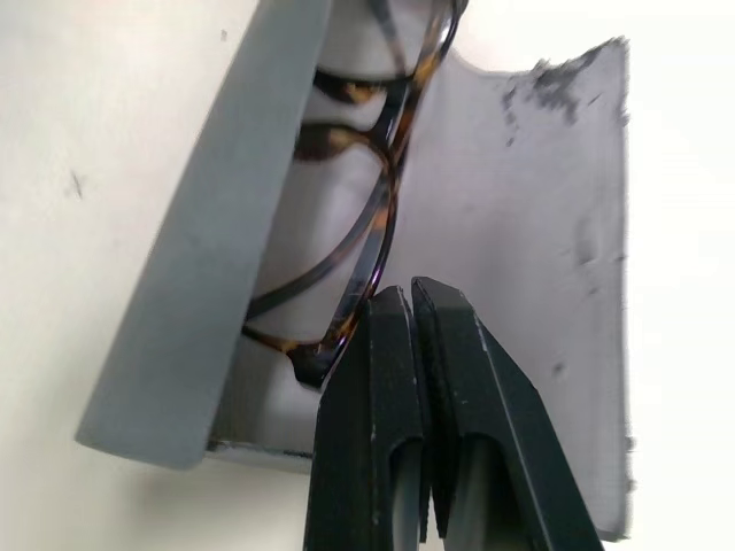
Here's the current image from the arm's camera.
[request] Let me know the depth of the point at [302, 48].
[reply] 9.5 centimetres
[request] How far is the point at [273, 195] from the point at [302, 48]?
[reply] 3.5 centimetres
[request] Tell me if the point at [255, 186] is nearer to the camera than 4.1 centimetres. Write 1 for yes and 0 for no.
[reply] 0
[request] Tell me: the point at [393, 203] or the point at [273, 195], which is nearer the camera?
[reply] The point at [273, 195]
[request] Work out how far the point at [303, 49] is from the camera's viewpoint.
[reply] 9.5 centimetres
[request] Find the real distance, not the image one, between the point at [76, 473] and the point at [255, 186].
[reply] 6.5 centimetres
